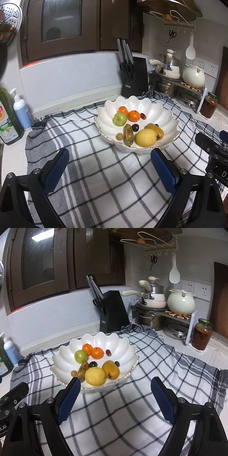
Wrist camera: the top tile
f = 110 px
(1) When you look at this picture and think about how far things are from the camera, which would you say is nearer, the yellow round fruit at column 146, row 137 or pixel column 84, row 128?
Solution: the yellow round fruit at column 146, row 137
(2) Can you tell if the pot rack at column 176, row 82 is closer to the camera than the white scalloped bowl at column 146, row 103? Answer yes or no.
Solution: no
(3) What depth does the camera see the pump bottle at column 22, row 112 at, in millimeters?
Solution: roughly 302 mm
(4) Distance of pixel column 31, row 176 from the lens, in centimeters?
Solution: roughly 5.2 cm
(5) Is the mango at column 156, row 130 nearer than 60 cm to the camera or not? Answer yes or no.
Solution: yes
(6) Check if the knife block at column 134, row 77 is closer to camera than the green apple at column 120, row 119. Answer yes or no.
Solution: no
